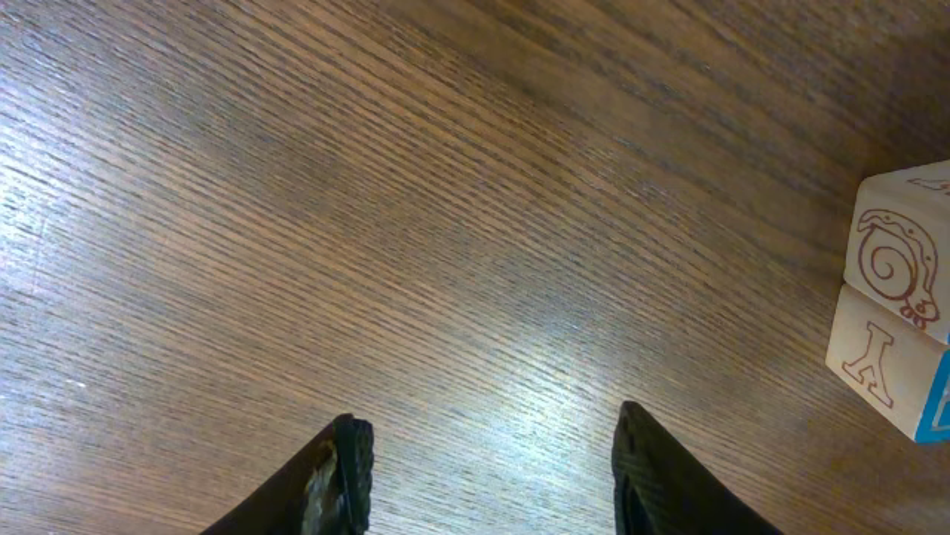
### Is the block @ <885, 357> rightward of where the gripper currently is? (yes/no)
Yes

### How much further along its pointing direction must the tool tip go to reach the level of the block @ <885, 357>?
0.027 metres

